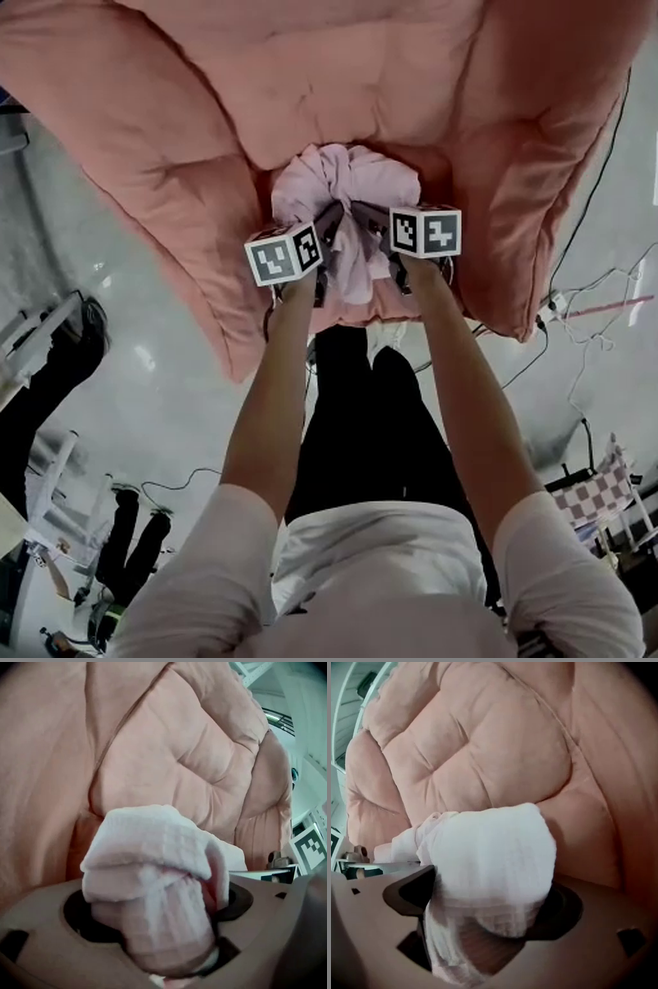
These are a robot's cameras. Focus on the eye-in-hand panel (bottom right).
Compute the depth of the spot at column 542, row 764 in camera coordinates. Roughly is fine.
Looking through the camera, the spot at column 542, row 764 is about 11 cm away.
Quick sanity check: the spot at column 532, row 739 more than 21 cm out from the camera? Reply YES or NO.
NO
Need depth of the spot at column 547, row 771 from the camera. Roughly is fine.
The spot at column 547, row 771 sits 11 cm from the camera.
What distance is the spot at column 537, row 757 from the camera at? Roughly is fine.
Seen from the camera, the spot at column 537, row 757 lies at a depth of 11 cm.
